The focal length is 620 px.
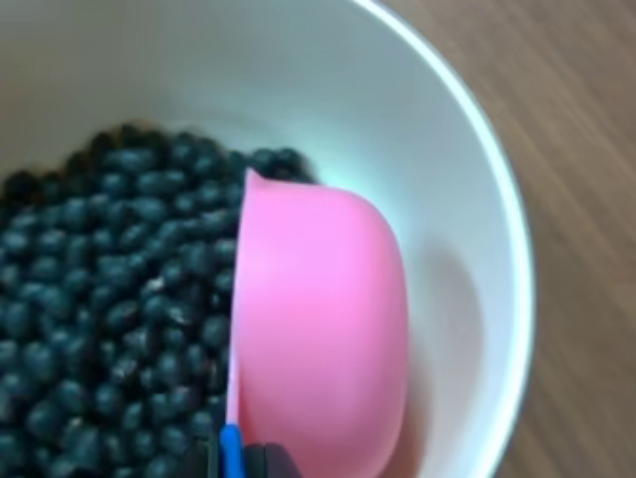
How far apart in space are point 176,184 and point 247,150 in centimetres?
2.5

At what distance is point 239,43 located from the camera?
0.174m

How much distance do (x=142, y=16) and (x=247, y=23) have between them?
30 mm

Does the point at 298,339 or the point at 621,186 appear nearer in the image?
the point at 298,339

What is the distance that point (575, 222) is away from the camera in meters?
0.245

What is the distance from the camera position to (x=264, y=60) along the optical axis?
0.176 metres

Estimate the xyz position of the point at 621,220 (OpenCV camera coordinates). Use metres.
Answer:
(0.111, -0.007, 0.245)

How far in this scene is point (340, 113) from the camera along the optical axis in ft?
0.576

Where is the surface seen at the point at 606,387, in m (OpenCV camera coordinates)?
(0.099, 0.051, 0.227)

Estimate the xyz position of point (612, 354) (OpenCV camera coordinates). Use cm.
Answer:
(10.2, 4.1, 23.0)

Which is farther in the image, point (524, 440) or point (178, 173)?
point (524, 440)

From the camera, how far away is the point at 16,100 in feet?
0.581

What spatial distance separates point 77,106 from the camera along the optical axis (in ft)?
0.618

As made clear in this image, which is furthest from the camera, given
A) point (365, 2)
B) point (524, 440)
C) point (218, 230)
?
point (524, 440)

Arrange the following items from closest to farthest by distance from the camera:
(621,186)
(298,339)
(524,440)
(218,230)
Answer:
1. (298,339)
2. (218,230)
3. (524,440)
4. (621,186)

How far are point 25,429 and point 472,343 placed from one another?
0.117m

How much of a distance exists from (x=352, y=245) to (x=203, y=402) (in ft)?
0.234

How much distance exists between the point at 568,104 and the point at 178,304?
177 millimetres

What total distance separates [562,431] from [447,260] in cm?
10.2

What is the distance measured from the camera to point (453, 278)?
15.5cm

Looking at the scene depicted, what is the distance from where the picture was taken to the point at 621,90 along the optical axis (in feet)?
0.859

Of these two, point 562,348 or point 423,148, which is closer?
point 423,148

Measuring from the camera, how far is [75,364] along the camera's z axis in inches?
6.33
